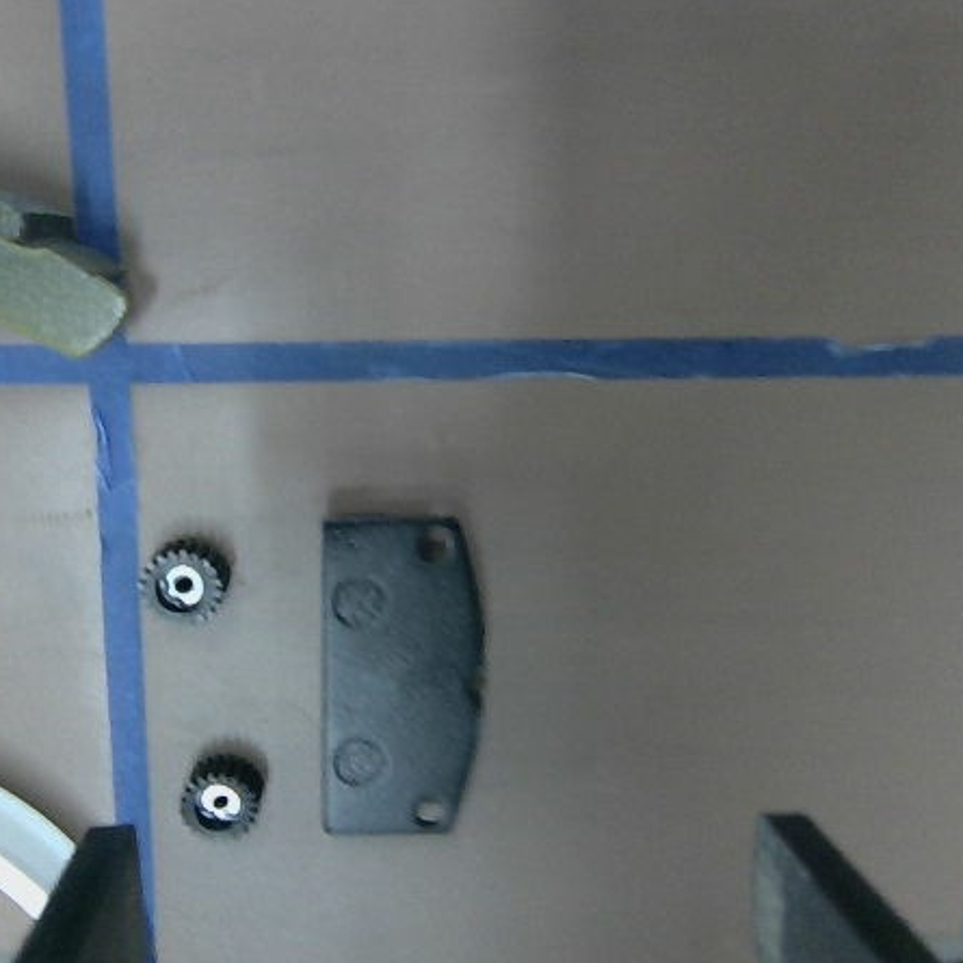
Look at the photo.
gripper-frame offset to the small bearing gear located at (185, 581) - left by 5.8 cm, up by 2.1 cm, forward by 10.1 cm
